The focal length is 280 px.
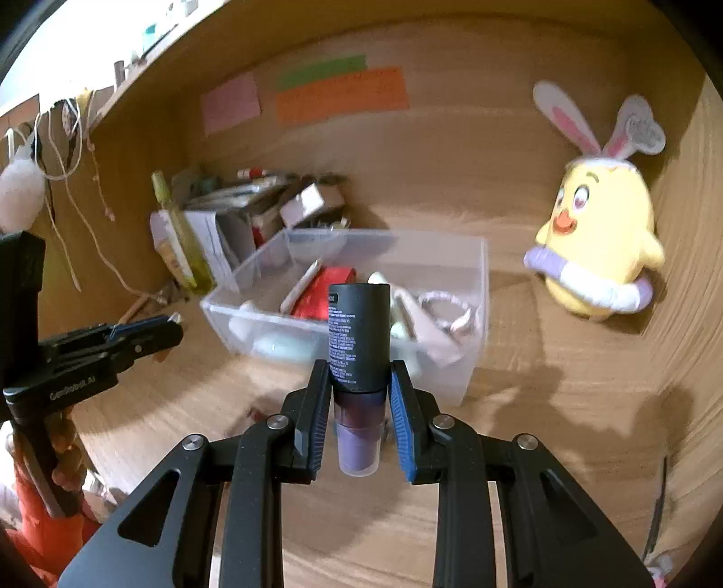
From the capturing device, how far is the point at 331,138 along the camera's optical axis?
1.199 ft

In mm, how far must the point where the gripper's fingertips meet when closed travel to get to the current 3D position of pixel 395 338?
58

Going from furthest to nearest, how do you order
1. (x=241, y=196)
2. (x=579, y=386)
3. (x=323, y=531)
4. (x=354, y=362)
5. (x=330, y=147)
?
(x=330, y=147), (x=241, y=196), (x=579, y=386), (x=323, y=531), (x=354, y=362)

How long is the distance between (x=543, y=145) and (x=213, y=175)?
581 millimetres

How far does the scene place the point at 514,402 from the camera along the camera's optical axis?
197 millimetres

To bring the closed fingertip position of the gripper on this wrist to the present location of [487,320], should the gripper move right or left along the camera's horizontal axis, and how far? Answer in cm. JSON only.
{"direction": "right", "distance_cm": 9.0}

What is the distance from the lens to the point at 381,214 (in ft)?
1.368

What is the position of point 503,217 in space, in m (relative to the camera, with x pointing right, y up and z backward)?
(0.209, 0.117, -0.344)

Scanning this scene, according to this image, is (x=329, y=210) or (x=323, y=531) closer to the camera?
(x=323, y=531)

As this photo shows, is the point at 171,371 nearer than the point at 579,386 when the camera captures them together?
No

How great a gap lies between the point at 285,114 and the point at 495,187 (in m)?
0.335

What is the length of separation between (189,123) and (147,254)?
282 mm

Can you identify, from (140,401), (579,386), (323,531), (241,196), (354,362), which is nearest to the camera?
(354,362)

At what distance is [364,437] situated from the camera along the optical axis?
109 mm

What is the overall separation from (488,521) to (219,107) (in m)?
0.592

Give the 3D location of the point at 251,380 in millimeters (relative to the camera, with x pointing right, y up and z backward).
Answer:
(-109, -83, -265)

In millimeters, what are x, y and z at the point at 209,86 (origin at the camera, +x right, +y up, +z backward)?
(-274, 397, -350)

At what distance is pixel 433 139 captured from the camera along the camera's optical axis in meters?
0.317

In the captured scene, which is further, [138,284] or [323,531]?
[138,284]

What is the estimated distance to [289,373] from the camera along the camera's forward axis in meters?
0.266

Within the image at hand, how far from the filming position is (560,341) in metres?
0.231

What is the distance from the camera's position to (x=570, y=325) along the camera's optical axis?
24.3cm

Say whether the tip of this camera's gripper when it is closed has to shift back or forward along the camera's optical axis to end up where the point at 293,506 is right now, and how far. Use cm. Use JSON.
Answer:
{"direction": "forward", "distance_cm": 3.0}

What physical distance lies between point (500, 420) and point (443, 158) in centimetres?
32.1

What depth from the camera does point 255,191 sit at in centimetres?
34.5

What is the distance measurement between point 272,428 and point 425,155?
372mm

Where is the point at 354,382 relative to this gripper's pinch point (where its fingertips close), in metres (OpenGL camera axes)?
(-0.002, 0.005, 0.025)
